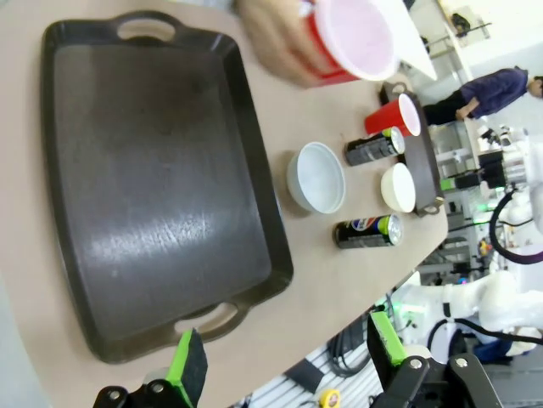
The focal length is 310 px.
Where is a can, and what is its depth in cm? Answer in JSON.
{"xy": [379, 231], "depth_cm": 46.6}
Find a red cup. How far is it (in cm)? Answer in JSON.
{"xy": [399, 114], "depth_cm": 56.1}
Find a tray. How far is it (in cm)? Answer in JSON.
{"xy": [170, 229], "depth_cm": 35.8}
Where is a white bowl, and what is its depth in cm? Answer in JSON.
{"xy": [316, 178], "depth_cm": 51.7}
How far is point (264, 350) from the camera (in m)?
0.423
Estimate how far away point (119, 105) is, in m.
0.326
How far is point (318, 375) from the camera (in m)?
0.623
